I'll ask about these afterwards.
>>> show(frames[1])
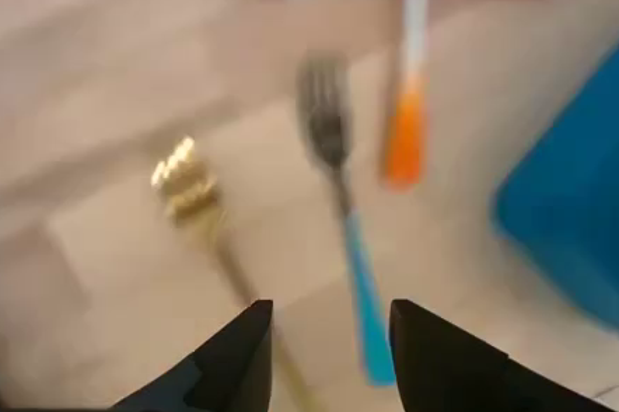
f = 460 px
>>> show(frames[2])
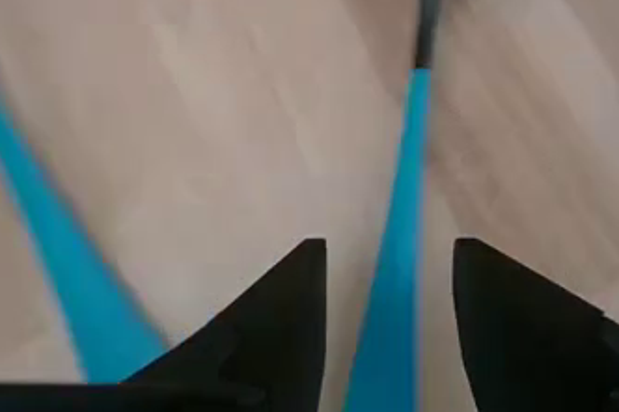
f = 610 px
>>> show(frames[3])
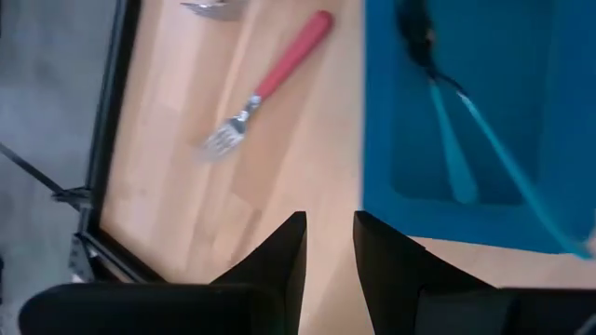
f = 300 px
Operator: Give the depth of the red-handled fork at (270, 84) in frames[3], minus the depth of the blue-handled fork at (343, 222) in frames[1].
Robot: 5.6 cm
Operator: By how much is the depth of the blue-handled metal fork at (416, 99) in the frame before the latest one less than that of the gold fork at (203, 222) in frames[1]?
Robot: 8.7 cm
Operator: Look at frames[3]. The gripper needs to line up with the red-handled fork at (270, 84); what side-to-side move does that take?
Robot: left: 4.0 cm
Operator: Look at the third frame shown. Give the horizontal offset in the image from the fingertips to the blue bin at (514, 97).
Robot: right: 14.6 cm
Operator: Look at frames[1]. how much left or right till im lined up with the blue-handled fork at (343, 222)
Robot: right: 1.8 cm
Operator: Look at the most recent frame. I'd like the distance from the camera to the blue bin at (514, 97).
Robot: around 21.8 cm
